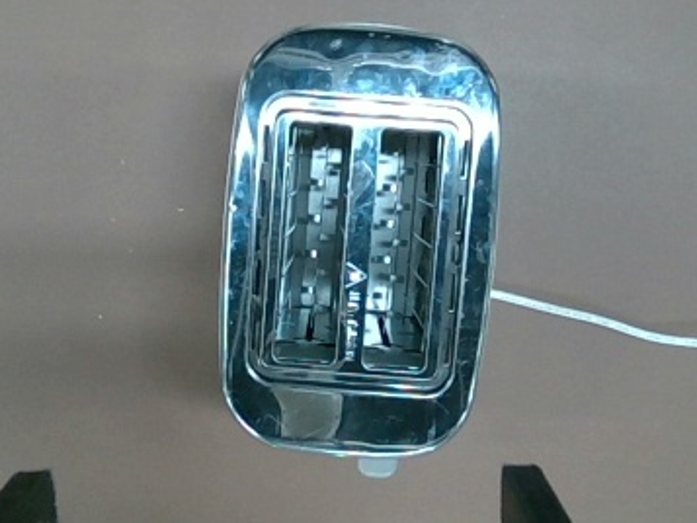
The depth of pixel (30, 133) is 59.5 cm.
Pixel (309, 219) is at a depth of 45.5 cm.
The camera depth at pixel (205, 440) is 63.3 cm.
Pixel (317, 198) and pixel (266, 401) sit about 12.6 cm from each other.
As far as I can tell, pixel (317, 198) is 47.0 cm from the camera.
Pixel (543, 164) sits 60.4 cm from the camera.
Pixel (182, 151) is at a depth of 59.9 cm.
